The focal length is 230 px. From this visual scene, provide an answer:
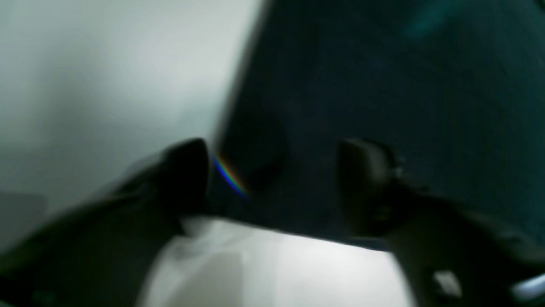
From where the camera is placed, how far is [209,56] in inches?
4.72

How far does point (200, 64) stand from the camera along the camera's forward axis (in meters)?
0.118

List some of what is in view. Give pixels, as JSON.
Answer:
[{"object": "cloth", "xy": [383, 85]}]

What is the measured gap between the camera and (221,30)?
0.123 metres

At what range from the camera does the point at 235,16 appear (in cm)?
12.6
